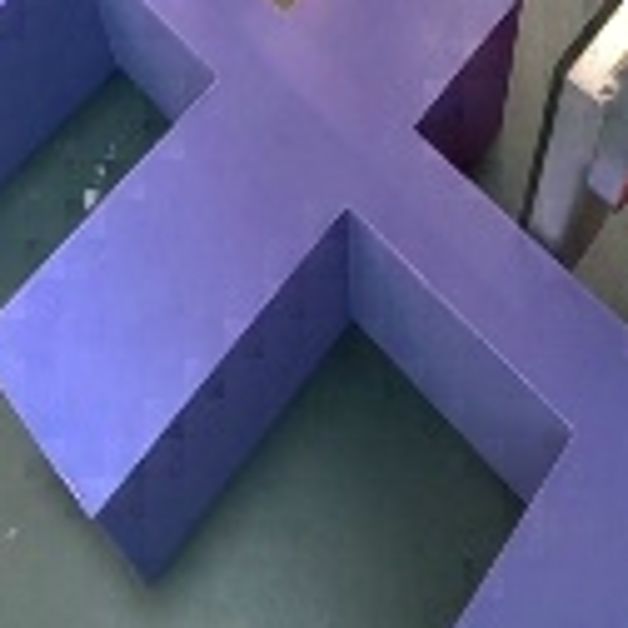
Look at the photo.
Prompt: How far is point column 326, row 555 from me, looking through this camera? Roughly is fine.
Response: 134 mm

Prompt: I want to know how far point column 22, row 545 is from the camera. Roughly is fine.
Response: 139 mm

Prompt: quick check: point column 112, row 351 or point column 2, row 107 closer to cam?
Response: point column 112, row 351

